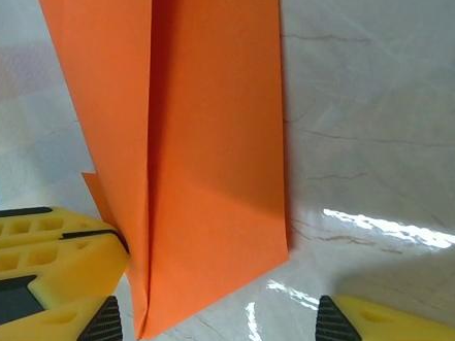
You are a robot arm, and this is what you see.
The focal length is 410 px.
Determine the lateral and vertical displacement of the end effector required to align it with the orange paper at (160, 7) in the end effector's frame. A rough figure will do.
Left: 1 centimeter, then up: 6 centimeters.

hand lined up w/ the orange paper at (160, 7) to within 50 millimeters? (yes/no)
No.

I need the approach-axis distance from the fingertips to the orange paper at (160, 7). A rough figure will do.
3 centimeters.

